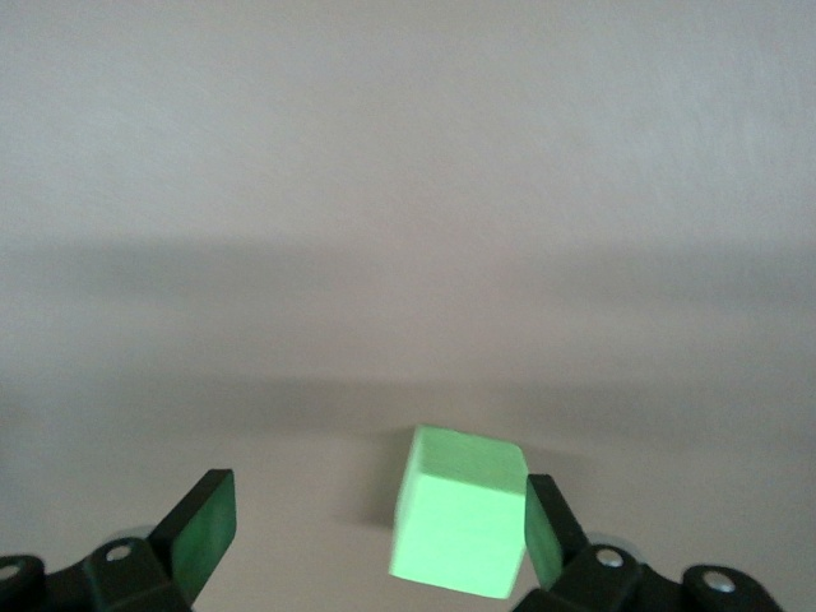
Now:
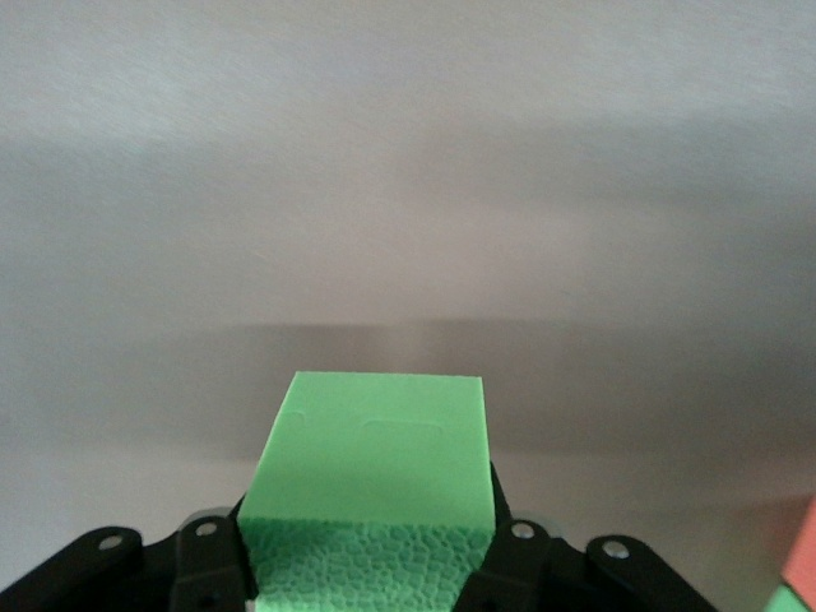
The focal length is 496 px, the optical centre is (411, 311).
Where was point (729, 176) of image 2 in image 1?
[266, 22]
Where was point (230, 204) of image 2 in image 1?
out of view
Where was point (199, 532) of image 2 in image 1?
on the gripper
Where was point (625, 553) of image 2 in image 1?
on the gripper
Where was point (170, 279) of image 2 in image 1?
out of view
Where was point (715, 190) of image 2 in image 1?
[257, 34]
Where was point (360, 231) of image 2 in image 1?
out of view
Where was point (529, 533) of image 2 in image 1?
on the gripper
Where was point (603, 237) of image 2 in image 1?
[174, 75]
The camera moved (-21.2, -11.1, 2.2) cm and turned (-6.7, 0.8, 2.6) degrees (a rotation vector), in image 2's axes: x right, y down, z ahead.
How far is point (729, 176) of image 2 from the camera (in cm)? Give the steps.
In image 1: (266, 22)
Lens distortion: small
With the camera's turn undone = (266, 22) rotated by (6.7, -0.8, -2.6) degrees = (231, -55)
Disparity in x = 231 - 729 = -498 px
Pixels from centre = 231 - 411 = -180 px
Depth = (focal length * move right - pixels from centre * move ahead) / disparity = (496 * (-21.2) - (-180) * 2.2) / (-498) = (-10515.2 - (-396)) / (-498) = -10119.2 / (-498) = 20.3 cm
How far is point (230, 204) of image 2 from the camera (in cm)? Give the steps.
In image 1: out of view, so can't triangulate
Depth ≈ 20.8 cm
